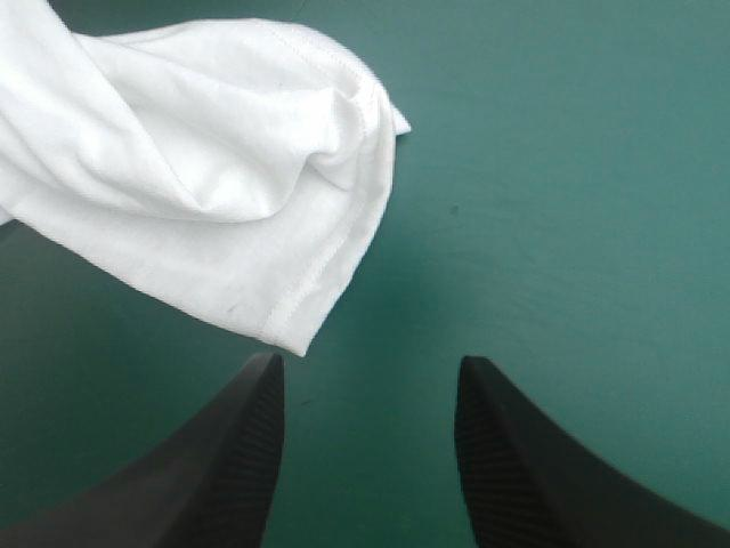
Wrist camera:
[request] please estimate depth for pixel <418, 83>
[reply] 24.3 cm
[request] Please tell me the depth of pixel <138, 50> as seen from the camera.
[reply] 21.7 cm
[request] From where this photo was taken, how far away is pixel <553, 260>?
[reply] 24.3 cm
[request] Say the depth of pixel <511, 250>.
[reply] 24.3 cm
[request] Give me the range from the camera to pixel <570, 296>.
[reply] 24.3 cm
[request] How much distance separates the camera from pixel <557, 327>?
[reply] 24.3 cm
[request] Please tell me the depth of pixel <484, 31> as seen from the camera.
[reply] 24.3 cm
